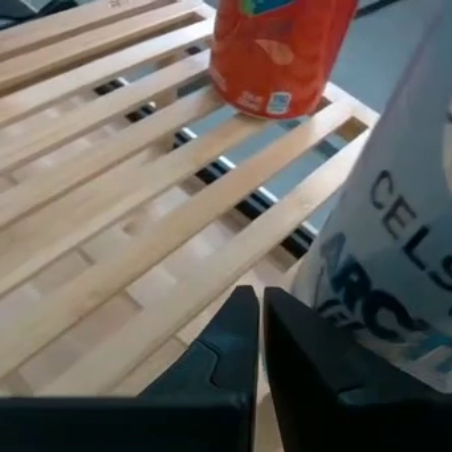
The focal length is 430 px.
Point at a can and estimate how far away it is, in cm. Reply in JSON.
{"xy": [279, 35], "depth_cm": 19.0}
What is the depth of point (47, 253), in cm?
17.1
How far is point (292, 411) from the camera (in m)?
0.079
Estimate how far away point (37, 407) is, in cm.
3.4
